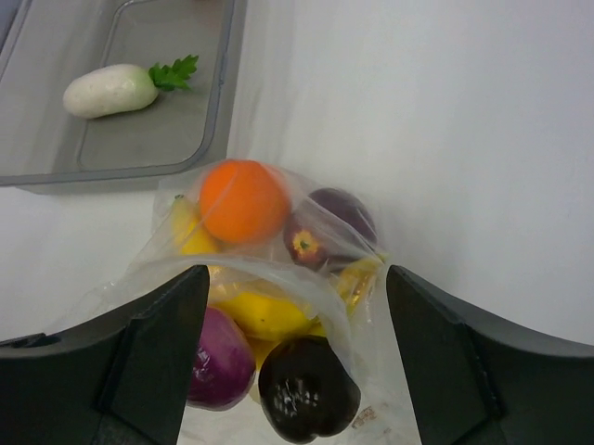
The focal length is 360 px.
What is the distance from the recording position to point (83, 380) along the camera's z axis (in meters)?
0.064

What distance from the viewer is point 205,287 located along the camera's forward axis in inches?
5.76

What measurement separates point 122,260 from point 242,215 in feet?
0.696

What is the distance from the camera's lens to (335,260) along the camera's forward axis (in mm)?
273

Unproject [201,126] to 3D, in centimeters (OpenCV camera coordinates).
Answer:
(-12.3, -12.4, 45.0)

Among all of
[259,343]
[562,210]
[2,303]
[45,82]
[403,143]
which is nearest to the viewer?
[259,343]

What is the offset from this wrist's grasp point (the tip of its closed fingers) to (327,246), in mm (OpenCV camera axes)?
(22, -4, 128)

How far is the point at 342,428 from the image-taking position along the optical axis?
22.2 centimetres

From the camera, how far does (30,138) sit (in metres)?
0.502

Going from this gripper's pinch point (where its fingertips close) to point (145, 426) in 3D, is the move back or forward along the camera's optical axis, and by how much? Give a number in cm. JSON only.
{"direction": "back", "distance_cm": 6.0}

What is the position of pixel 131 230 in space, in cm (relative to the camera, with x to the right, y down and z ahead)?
(-19.7, 0.5, 42.1)

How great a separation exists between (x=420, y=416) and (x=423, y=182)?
0.956 ft

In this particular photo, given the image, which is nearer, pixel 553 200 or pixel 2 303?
pixel 553 200

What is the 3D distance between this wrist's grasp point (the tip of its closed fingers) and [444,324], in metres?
0.069

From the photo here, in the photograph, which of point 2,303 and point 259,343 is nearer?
point 259,343

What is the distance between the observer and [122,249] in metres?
0.414

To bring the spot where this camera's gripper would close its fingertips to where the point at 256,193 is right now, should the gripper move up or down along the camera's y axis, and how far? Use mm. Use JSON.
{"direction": "up", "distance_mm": 45}

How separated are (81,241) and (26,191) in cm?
12.7

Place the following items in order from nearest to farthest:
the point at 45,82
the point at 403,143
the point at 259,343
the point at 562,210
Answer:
the point at 259,343 → the point at 562,210 → the point at 403,143 → the point at 45,82

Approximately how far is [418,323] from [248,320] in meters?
0.162

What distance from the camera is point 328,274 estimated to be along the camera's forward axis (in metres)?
0.268

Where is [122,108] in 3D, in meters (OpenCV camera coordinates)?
(-0.220, -0.146, 0.446)

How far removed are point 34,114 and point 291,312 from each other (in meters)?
0.514

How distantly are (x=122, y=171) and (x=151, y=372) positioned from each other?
0.308 m

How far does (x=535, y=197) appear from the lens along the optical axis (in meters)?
0.341

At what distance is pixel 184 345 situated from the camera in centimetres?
11.8
